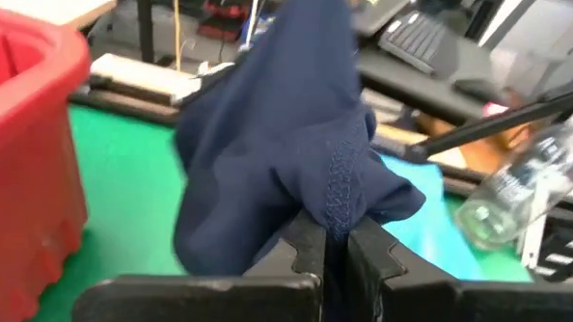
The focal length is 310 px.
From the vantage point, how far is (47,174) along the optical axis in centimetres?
22.0

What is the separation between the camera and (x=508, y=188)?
0.397 m

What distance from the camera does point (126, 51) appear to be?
2153mm

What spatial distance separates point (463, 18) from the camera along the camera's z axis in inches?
128.16

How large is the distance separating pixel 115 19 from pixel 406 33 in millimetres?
2139

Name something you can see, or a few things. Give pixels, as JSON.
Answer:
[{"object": "navy garment", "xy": [280, 150]}]

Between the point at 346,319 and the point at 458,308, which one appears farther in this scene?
the point at 346,319

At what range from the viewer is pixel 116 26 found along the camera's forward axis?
2208mm

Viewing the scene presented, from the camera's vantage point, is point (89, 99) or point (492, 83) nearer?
point (89, 99)

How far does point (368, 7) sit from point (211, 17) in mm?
2602

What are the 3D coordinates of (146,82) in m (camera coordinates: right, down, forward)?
(-0.247, -0.138, 0.551)

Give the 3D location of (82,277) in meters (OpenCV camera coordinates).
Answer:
(-0.196, 0.112, 0.300)

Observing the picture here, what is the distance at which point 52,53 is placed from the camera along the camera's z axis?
0.620 ft

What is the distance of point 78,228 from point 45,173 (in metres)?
0.103

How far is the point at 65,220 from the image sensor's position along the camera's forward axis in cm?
26.7

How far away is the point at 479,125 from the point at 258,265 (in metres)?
0.465

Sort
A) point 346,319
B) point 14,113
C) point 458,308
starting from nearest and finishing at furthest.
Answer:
point 458,308 → point 346,319 → point 14,113

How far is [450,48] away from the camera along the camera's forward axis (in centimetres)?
89.5
